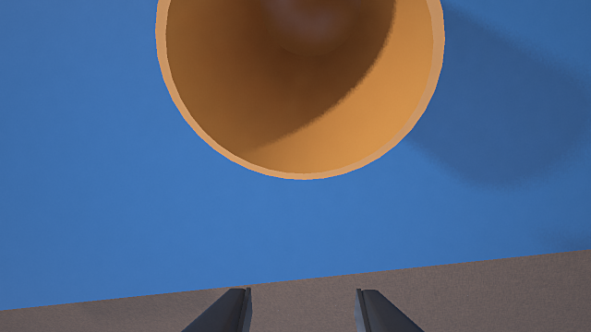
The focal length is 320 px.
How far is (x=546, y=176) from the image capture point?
23.0cm

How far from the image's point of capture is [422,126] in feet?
0.701

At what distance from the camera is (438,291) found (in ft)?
5.493

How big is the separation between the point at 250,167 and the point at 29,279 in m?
0.418

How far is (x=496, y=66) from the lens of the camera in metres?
0.186

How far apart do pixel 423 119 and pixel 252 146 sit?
134 millimetres

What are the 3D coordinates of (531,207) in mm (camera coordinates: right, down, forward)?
(183, 32, 249)

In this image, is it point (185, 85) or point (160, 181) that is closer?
point (185, 85)

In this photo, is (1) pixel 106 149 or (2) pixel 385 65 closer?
(2) pixel 385 65

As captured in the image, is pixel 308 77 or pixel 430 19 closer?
pixel 430 19

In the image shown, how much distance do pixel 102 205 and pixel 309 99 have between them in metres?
0.233

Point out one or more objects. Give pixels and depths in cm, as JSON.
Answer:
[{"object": "cup", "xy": [301, 77], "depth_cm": 17.0}]

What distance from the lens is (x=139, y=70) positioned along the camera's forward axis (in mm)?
206

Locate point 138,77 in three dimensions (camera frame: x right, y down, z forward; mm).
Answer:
(-103, -58, 208)

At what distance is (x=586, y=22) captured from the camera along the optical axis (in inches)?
6.63

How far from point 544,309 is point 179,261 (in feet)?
6.846

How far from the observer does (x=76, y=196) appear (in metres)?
0.284

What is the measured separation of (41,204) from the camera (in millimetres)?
294
